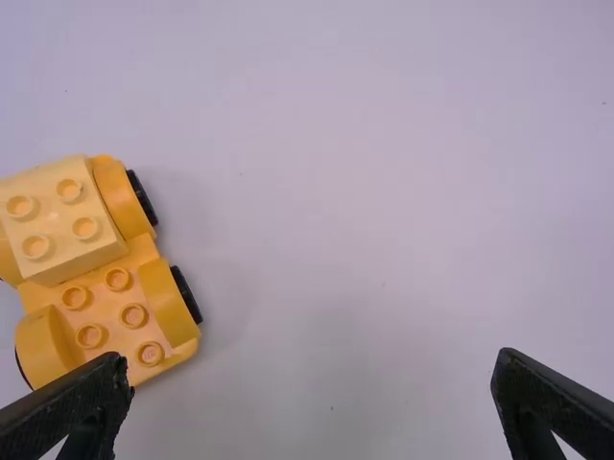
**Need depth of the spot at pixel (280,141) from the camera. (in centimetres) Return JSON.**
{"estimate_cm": 20.3}

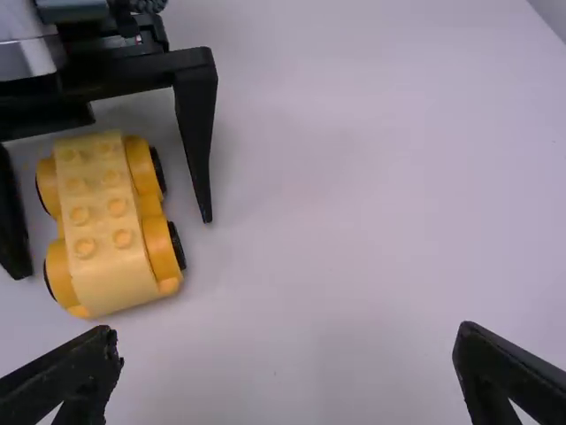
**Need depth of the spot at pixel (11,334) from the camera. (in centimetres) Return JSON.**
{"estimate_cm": 16.8}

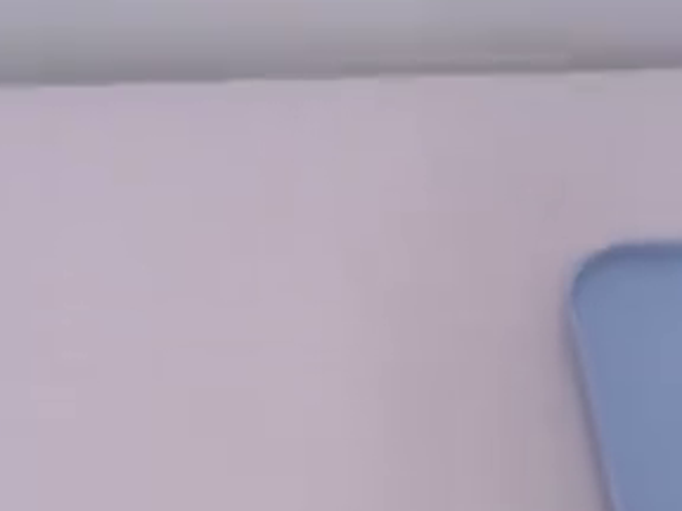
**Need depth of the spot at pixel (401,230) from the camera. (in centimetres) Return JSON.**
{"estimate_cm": 42.3}

